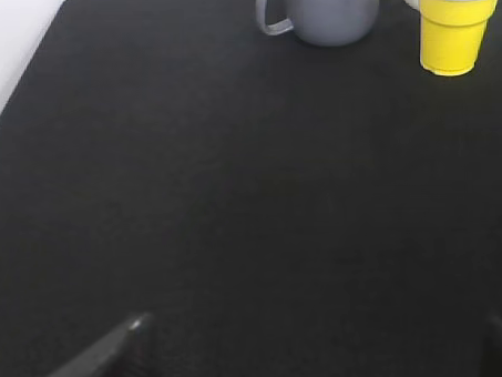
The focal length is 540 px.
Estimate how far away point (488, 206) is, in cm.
36.4
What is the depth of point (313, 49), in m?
0.506
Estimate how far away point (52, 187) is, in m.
0.400
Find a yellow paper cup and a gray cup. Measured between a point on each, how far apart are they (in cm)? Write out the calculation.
Yellow paper cup: pixel (458, 18), depth ≈ 42.4 cm
Gray cup: pixel (326, 0), depth ≈ 45.8 cm
Gap in the image plane ≈ 10.4 cm
Depth gap = 45.8 − 42.4 = 3.4 cm
Distance = √(gap in the image plane² + depth gap²) = √(10.4² + 3.4²) = 10.9 cm
